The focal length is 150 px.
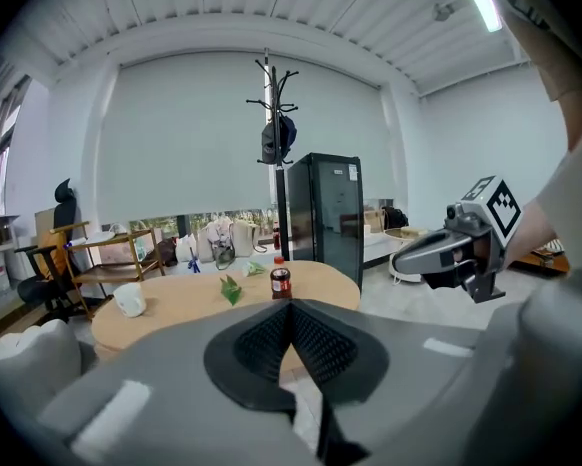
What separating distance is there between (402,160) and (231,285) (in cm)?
239.3

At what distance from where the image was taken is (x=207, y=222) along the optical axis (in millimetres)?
1277

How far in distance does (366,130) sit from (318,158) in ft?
4.694

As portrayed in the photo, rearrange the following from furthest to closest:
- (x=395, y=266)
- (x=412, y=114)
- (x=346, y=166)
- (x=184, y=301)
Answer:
1. (x=412, y=114)
2. (x=346, y=166)
3. (x=184, y=301)
4. (x=395, y=266)

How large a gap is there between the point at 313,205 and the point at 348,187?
0.275 m

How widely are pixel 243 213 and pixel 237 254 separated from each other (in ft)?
1.410

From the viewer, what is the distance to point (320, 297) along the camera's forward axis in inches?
18.85

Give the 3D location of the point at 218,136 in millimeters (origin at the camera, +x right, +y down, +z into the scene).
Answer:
(-641, -842, 1110)

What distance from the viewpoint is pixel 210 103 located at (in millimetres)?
1019

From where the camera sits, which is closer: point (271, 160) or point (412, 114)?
point (271, 160)

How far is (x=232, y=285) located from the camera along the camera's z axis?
1.724ft

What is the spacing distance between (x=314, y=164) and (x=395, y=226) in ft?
4.886

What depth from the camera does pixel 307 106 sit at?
4.242 ft

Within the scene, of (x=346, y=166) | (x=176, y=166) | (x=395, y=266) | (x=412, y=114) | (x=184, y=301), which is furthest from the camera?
(x=412, y=114)

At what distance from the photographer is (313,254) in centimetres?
91.3

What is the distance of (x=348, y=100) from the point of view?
1.435 metres

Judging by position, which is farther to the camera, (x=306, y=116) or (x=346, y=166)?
(x=306, y=116)

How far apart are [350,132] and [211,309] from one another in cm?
202.6

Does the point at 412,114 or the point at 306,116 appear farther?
the point at 412,114

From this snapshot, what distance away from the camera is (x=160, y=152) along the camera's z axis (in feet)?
3.155

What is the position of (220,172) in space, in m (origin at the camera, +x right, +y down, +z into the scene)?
(-0.606, -0.515, 1.171)

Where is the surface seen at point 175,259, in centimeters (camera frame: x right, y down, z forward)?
(-88.6, 21.1, 99.5)

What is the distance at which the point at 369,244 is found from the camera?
5.100ft
